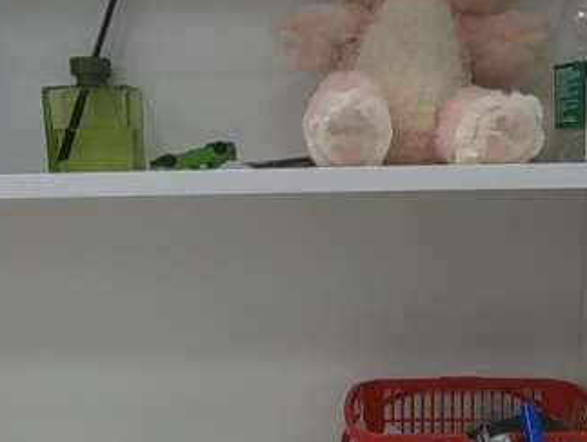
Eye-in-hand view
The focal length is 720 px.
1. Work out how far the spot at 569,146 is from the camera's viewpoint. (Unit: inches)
24.3 in.
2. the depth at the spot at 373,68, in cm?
63.9 cm.
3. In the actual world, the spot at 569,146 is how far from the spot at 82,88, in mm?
476 mm.
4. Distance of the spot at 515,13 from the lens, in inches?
26.1 in.
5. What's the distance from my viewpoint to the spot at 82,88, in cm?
75.4 cm.
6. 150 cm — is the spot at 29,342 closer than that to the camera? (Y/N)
Y.
